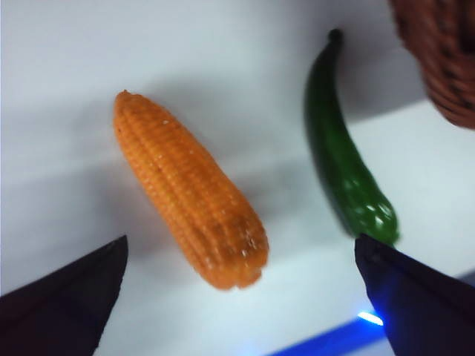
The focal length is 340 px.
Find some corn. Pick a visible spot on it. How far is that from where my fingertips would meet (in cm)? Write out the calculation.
Where the fingertips would meet: at (242, 246), depth ≈ 13.3 cm
Corn: at (217, 229), depth ≈ 17.8 cm
Ahead = object depth - fingertip depth = 17.8 - 13.3 = 4.5 cm
Right of the fingertips ≈ -1.4 cm
Down from the fingertips ≈ 0.0 cm
Distance = √(ahead² + right² + down²) = √(4.5² + (-1.4)² + 0.0²) = 4.7 cm
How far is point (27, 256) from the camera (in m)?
0.21
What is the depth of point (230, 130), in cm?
24.9
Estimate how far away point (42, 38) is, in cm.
23.4
